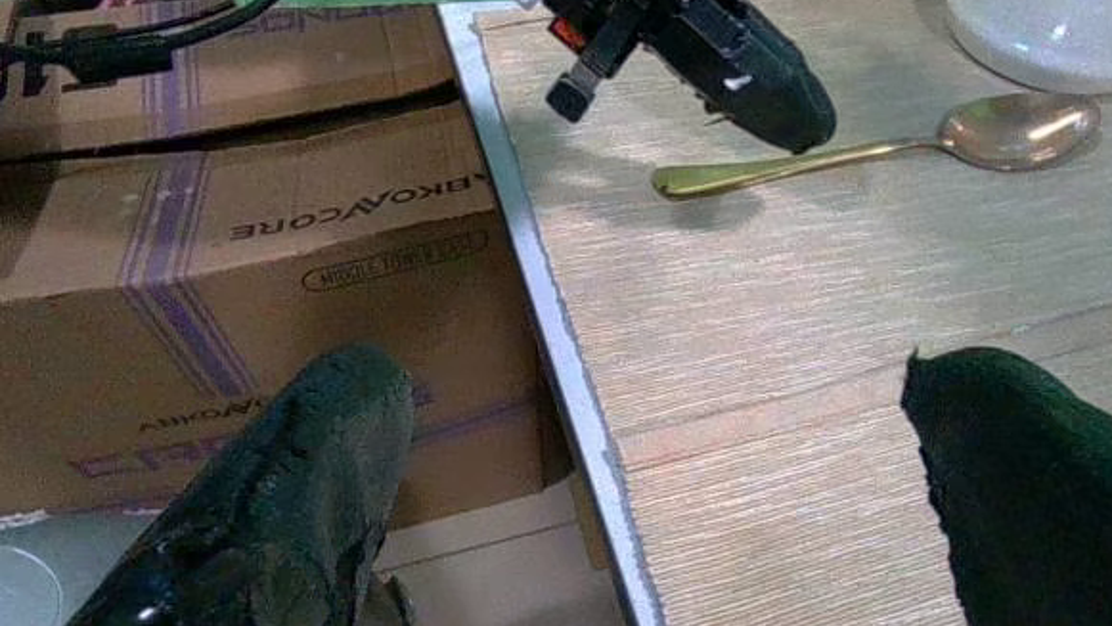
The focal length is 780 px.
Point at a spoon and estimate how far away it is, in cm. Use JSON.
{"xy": [1015, 131], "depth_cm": 33.1}
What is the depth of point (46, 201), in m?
0.567
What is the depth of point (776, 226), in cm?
30.6
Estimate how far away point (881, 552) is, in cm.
23.0
